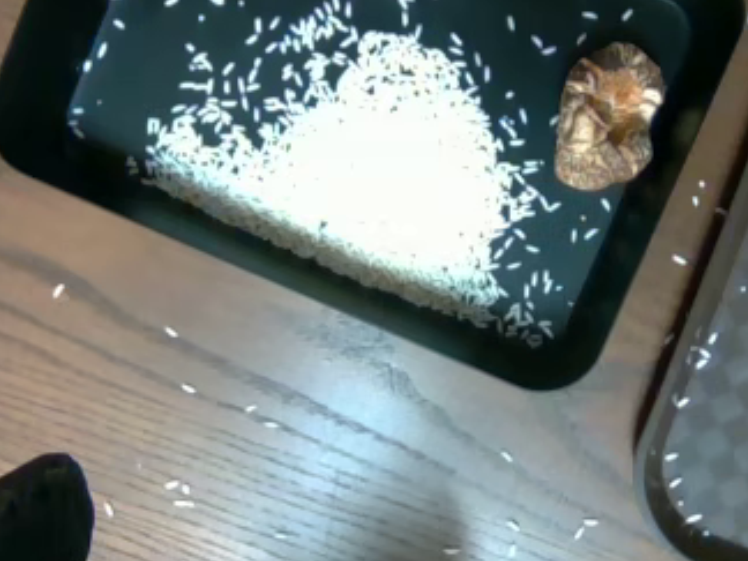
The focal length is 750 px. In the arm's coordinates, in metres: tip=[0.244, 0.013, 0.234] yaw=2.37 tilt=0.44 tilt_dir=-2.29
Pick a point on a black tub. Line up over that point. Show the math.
Black tub: at (95, 19)
Where the gripper would land: (456, 290)
Gap right in the image ≈ -0.166 m
Gap up in the image ≈ 0.122 m
Image right, in the arm's axes = (cos(yaw), sin(yaw)) = (cos(2.37), sin(2.37)) = (-0.717, 0.697)
Image up, in the arm's axes = (-sin(yaw), cos(yaw)) = (-0.697, -0.717)
Move = gap right × image right + gap up × image up = -0.166 × (-0.717, 0.697) + 0.122 × (-0.697, -0.717) = (0.034, -0.203) m
Target = tip + move = (0.244, 0.013) + (0.034, -0.203) = (0.278, -0.190) m
Length of the move = √(0.034² + (-0.203)²) = 0.206 m
Lined up before moving (within 0.02 m)? 0.206 ≥ 0.02, so no
